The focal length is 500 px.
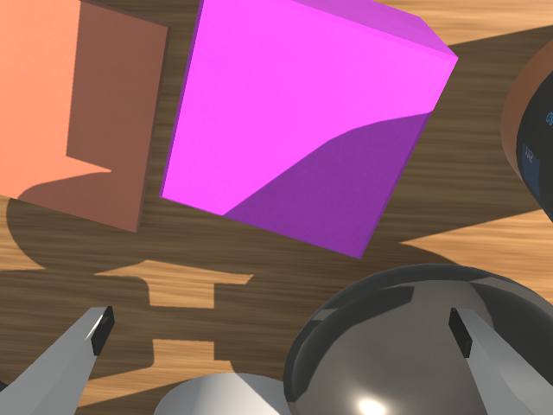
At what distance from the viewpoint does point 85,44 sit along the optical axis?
0.481 feet

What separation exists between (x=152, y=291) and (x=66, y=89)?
0.082m

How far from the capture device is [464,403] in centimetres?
19.8

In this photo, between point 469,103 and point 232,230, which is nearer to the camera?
point 469,103

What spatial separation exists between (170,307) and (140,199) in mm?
51

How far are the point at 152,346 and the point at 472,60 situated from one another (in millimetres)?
162

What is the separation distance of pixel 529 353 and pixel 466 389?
3.1 centimetres

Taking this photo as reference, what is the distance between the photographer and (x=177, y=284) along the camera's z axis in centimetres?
19.3

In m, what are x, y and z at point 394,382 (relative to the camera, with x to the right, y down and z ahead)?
(0.047, 0.070, 0.202)

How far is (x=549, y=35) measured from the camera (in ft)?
0.451

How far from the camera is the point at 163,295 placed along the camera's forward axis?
19.7 centimetres

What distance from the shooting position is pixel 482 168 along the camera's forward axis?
0.519 feet

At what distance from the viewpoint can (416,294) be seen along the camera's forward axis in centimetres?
18.0

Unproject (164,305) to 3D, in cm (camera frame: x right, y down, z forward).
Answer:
(-4.4, 3.9, 19.9)

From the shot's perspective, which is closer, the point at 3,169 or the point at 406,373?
the point at 3,169

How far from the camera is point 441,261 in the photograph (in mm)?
177
